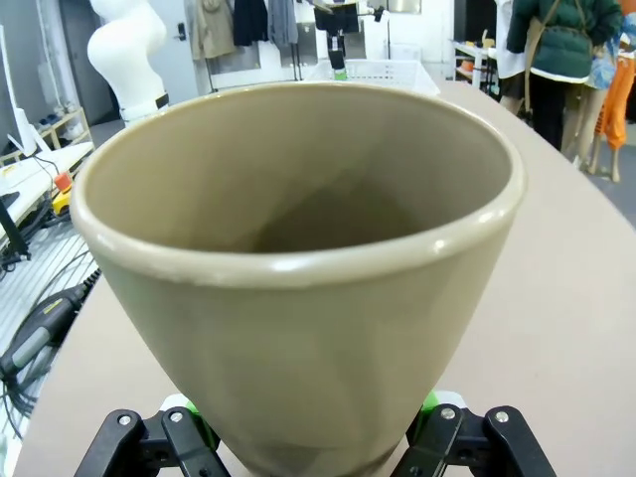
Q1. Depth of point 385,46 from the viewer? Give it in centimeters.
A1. 331.6

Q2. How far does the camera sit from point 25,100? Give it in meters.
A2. 2.229

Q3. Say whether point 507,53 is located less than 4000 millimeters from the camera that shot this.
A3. yes

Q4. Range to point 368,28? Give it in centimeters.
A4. 320.1

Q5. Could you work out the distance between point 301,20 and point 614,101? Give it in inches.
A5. 118.1

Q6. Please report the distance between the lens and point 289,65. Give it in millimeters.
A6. 3574

